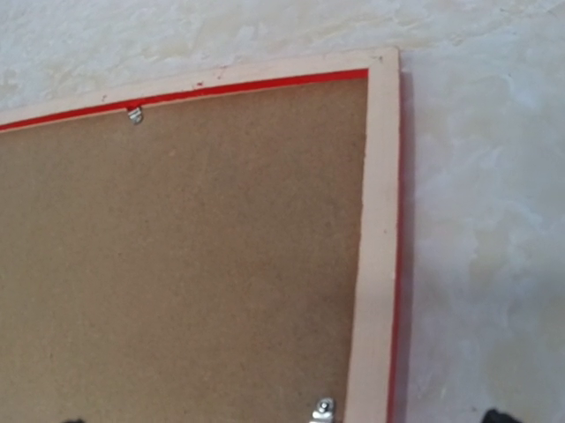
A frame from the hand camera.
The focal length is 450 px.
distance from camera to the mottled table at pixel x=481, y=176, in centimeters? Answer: 19.6 centimeters.
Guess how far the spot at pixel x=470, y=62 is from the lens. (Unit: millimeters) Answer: 227 millimeters.
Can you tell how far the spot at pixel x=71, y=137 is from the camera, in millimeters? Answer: 289 millimeters.
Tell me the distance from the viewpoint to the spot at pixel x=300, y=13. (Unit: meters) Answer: 0.289 meters.
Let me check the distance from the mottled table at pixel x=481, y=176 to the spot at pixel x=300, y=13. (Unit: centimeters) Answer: 16.9 centimeters.
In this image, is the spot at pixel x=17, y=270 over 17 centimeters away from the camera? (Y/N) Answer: Y.
